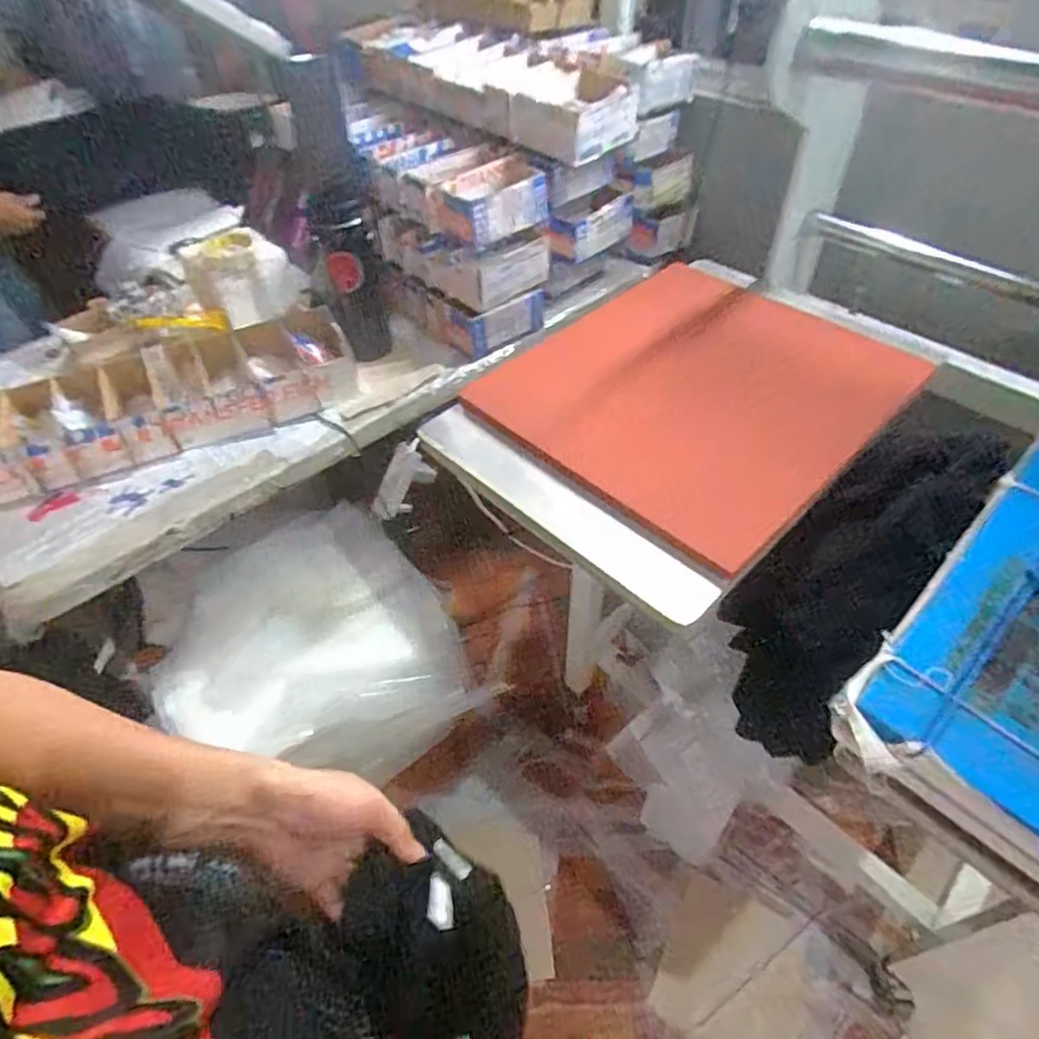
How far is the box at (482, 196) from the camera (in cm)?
102.5
